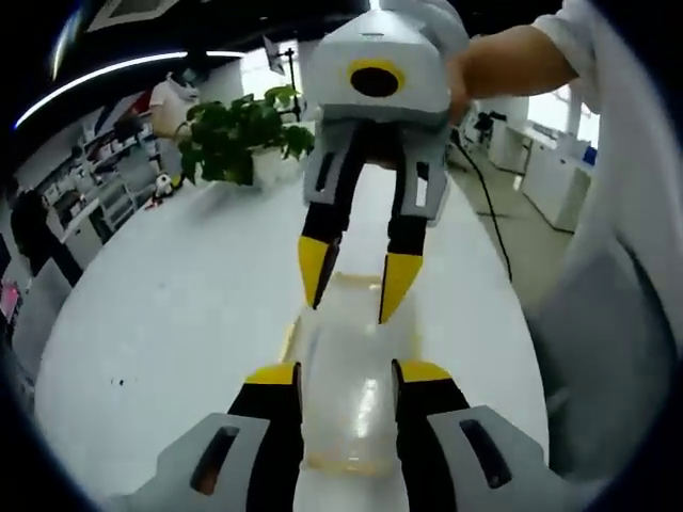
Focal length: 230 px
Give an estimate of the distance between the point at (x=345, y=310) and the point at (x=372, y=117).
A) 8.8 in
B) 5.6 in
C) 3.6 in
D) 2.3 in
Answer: A
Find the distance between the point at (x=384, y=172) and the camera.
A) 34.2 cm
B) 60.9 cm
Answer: B
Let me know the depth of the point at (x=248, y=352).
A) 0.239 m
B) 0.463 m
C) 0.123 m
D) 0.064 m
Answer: A
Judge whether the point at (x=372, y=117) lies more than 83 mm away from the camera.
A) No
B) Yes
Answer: B
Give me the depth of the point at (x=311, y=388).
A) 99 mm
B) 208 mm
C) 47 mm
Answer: B
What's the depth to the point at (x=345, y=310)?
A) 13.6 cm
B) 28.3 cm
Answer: B
